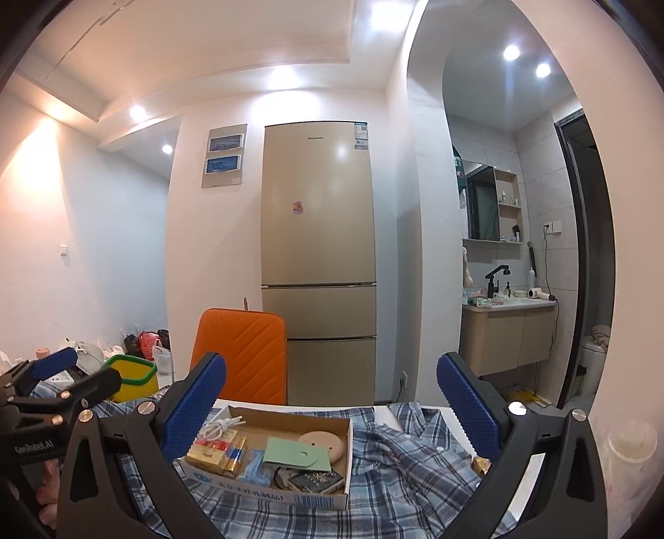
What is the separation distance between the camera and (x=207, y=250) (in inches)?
62.83

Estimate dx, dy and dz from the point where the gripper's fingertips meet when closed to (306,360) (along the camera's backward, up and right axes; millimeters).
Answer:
(-995, -335, -117)

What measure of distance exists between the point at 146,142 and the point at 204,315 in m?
2.480

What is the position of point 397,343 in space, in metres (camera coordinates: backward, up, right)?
(-1.600, -0.416, 0.429)

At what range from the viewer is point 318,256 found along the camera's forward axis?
1.109 meters

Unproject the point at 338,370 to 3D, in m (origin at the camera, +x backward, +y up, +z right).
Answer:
(-1.129, -0.422, 0.029)

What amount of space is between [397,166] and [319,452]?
161.1 centimetres

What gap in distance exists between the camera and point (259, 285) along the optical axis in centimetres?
161.1

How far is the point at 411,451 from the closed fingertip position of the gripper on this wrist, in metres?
0.309

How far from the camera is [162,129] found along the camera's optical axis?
1.715 meters

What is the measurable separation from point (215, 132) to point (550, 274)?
2.753m

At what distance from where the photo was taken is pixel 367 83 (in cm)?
148.6

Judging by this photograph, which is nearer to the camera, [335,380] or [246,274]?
[335,380]

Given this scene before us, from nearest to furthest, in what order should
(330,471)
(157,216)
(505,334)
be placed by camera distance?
1. (330,471)
2. (505,334)
3. (157,216)

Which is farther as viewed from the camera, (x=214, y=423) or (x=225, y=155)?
(x=225, y=155)

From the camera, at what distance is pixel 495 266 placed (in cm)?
161.4

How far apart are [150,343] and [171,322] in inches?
45.29

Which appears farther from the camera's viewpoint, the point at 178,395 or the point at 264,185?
the point at 264,185

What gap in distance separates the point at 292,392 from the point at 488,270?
1.546 meters

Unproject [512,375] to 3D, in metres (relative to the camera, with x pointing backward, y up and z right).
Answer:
(-1.645, -0.809, 1.524)

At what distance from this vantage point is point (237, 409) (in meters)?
0.413

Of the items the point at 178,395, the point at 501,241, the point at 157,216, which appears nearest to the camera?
the point at 178,395

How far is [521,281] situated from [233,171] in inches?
91.58

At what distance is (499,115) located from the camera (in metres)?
1.427

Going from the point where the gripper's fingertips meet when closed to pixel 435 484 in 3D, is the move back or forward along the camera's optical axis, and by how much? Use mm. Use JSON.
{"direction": "forward", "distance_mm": 96}

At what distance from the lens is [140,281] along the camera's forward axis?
259.3 cm

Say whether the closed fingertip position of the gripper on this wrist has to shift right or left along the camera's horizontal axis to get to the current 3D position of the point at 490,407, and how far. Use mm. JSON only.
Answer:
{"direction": "right", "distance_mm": 50}
